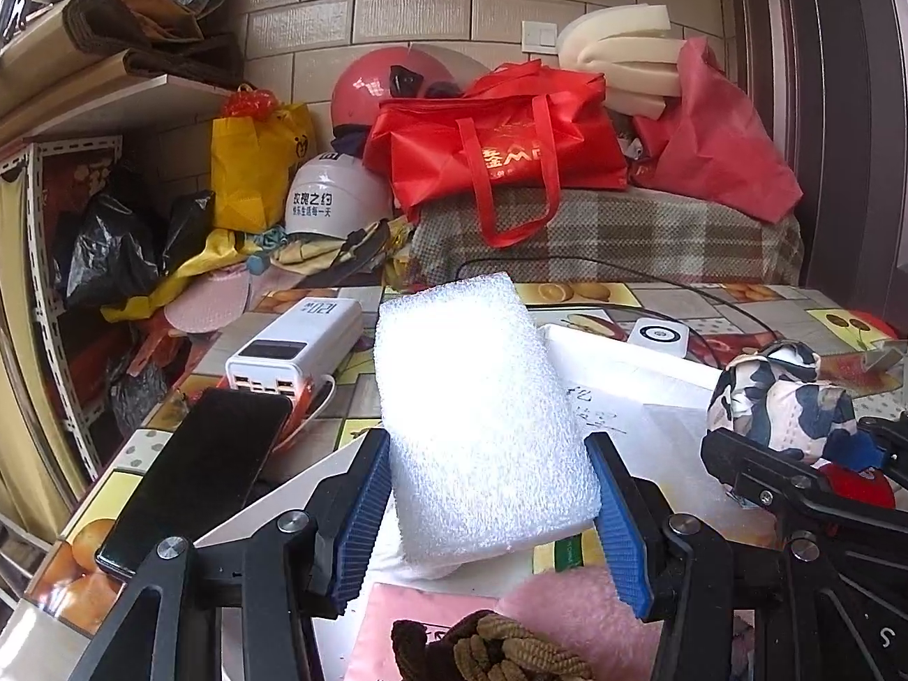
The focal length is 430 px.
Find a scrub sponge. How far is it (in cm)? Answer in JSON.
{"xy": [490, 463], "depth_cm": 10.9}
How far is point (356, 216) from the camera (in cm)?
70.3
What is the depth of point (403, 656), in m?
0.078
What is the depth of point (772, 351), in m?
0.152
